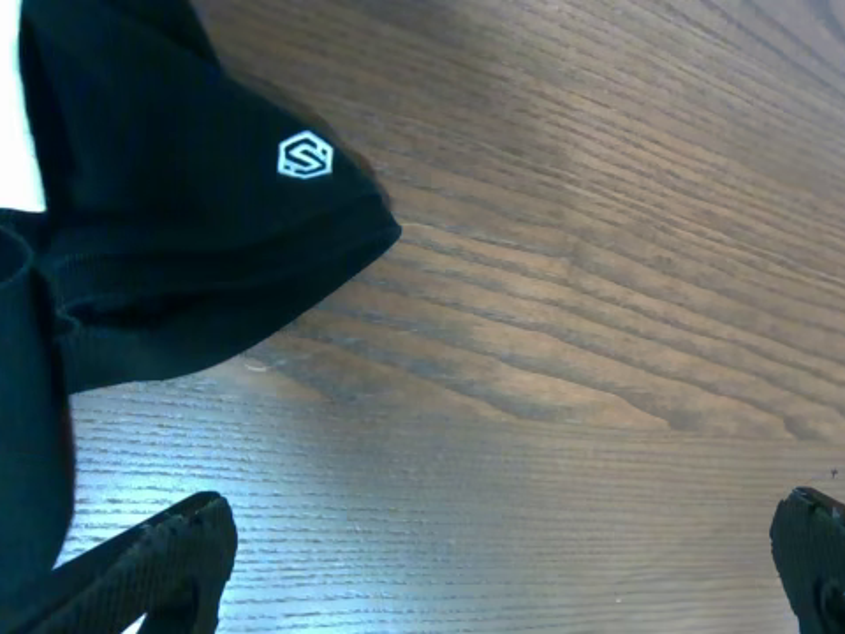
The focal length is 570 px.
### Teleop question: on the wrist feed, do I drive up or down to aim at the small white logo? Use a full sentence.
In the camera picture, the vertical way to aim at the small white logo is up.

### Report the horizontal and vertical correction that brings the gripper in line with the black garment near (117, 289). Use a full sentence.
The alignment correction needed for the black garment in the end effector's frame is 11.1 centimeters left and 0.8 centimeters up.

### Left/right offset of the small white logo with respect to the end effector? Use a full sentence.
The TCP must translate sideways to align with the small white logo, by 6.7 centimeters left.

